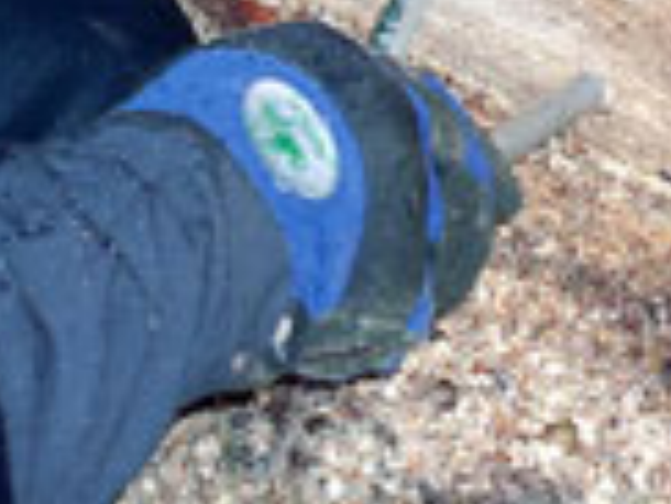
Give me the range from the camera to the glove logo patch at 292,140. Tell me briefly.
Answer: The distance between the lens and the glove logo patch at 292,140 is 81.4 cm.
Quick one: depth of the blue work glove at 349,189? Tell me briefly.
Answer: The distance from the camera to the blue work glove at 349,189 is 82.4 cm.
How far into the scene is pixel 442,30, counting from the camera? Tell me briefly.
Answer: The z-distance from the camera to pixel 442,30 is 100.9 cm.
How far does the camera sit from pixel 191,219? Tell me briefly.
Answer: Seen from the camera, pixel 191,219 lies at a depth of 77.2 cm.
